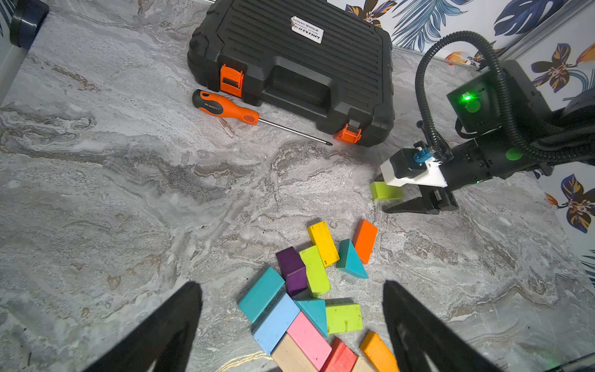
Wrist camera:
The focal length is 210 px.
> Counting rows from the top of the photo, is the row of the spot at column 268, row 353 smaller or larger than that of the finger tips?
Larger.
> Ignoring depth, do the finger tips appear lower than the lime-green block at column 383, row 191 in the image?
Yes.
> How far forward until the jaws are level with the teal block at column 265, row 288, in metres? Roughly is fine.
Approximately 0.12m.
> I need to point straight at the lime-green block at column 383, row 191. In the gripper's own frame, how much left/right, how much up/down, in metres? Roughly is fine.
Right by 0.17m, then down by 0.11m.
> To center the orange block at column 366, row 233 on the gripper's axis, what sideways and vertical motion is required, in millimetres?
Right by 123mm, then down by 149mm.
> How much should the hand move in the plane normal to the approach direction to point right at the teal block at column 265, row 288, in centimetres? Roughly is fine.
Left by 4cm, then down by 16cm.
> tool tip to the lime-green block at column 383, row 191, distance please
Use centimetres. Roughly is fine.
Approximately 34cm.
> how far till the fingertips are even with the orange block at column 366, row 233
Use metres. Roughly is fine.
Approximately 0.21m.
